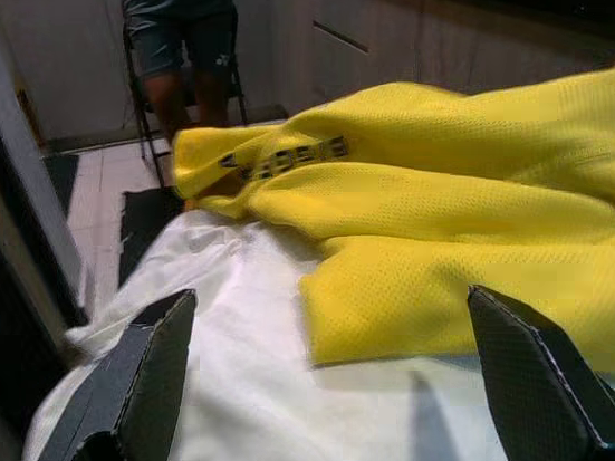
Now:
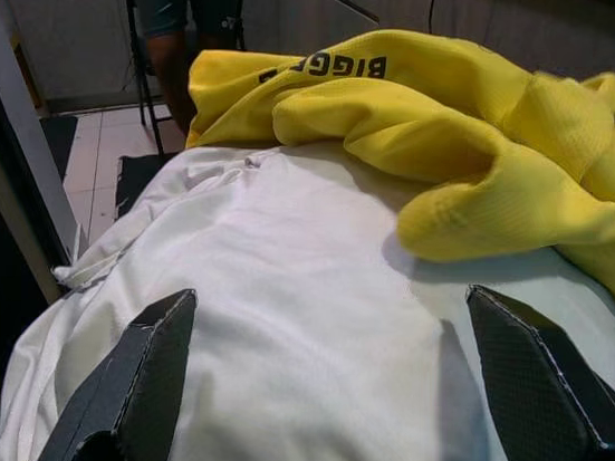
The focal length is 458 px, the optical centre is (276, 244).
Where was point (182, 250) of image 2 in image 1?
hidden
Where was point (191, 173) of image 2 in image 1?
[194, 235]
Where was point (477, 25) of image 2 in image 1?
[463, 54]
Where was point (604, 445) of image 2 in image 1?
on the gripper
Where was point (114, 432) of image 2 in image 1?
on the gripper
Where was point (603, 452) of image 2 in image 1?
on the gripper
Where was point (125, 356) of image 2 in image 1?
on the gripper
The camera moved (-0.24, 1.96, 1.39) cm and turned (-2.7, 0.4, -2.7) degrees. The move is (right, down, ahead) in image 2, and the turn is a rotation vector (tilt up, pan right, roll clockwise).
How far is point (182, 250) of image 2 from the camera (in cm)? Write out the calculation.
Same point in image 1: hidden, so can't triangulate
Depth ≈ 15.6 cm
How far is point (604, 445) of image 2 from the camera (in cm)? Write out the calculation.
Same point in image 1: it moves with the camera, so can't triangulate
Depth ≈ 6.6 cm
